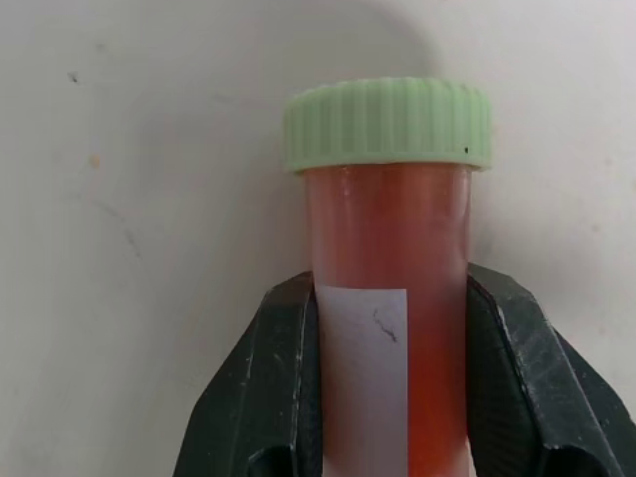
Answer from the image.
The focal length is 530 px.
Q1. Can you tell me whether the surface at (x=440, y=298) or the surface at (x=120, y=10) is closer to the camera?
A1. The surface at (x=440, y=298).

Q2. Give the pixel coordinates of the red tube. If it isn't there, say 'unknown'.
A2. (x=389, y=317)

